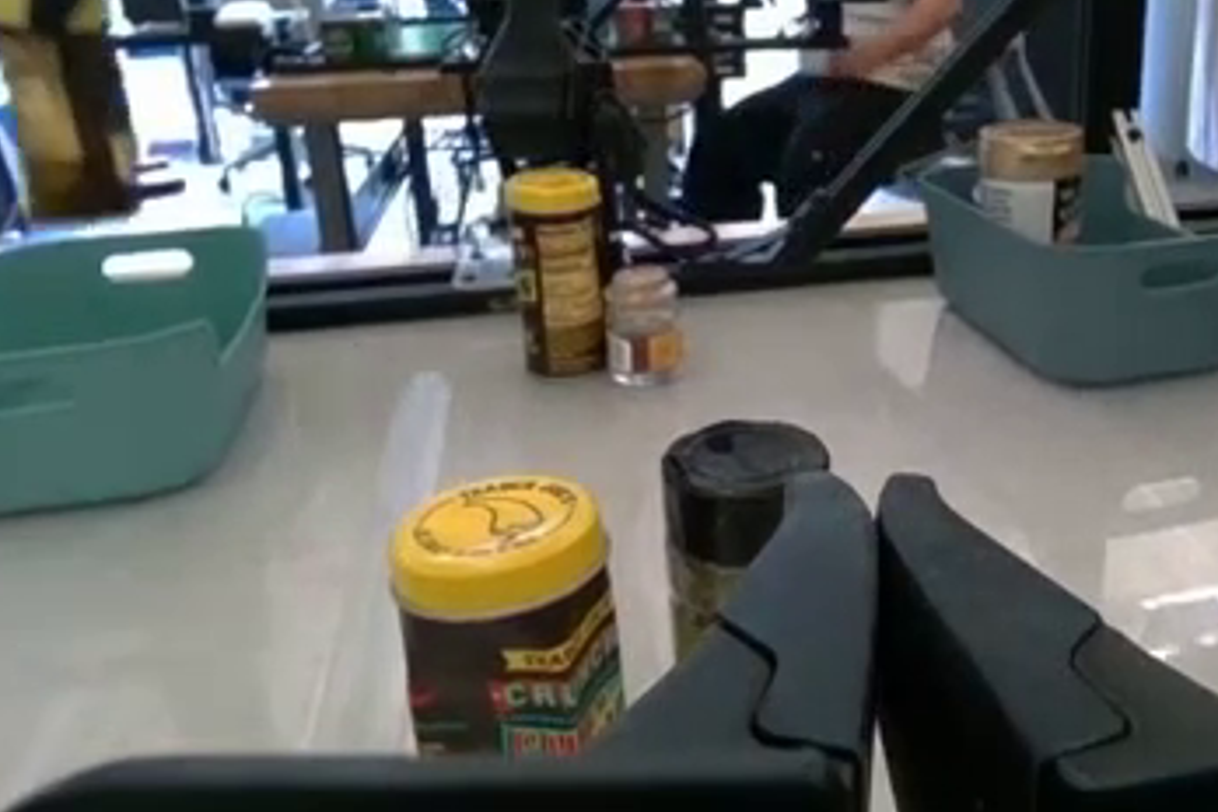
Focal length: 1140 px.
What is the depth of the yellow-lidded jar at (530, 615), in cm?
25.0
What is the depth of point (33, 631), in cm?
44.8
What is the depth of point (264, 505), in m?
0.535
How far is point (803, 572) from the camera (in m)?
0.082
